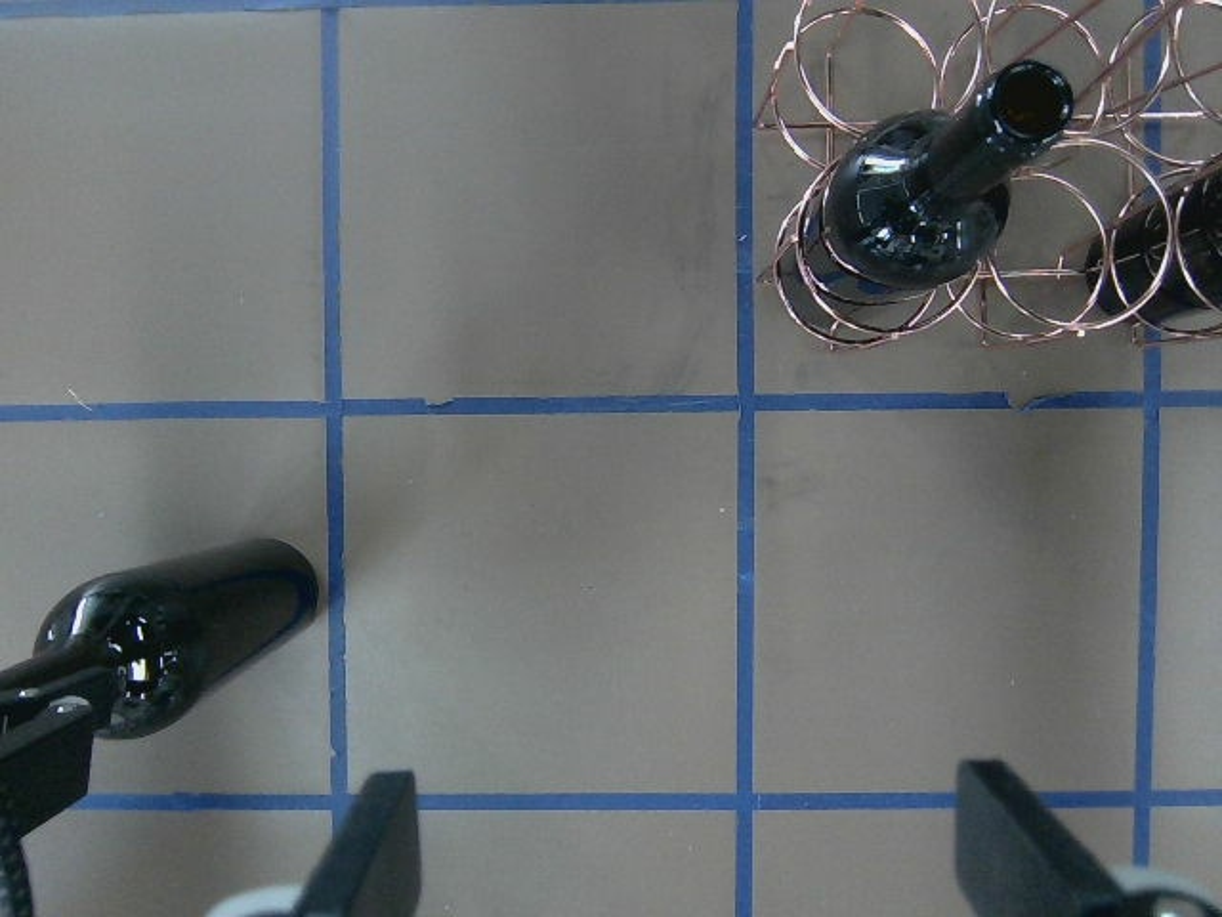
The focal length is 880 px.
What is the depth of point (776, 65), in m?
0.511
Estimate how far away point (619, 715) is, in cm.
53.2
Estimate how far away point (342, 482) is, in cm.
52.8
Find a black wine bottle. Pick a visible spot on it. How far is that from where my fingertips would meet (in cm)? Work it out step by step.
Where the fingertips would meet: at (682, 784), depth ≈ 16.0 cm
Black wine bottle: at (913, 209), depth ≈ 34.0 cm
Ahead = object depth − fingertip depth = 34.0 − 16.0 = 18.0 cm
Right of the fingertips ≈ 10.1 cm
Down from the fingertips ≈ -15.4 cm
Total distance = √(ahead² + right² + down²) = √(18.0² + 10.1² + (-15.4)²) = 25.8 cm
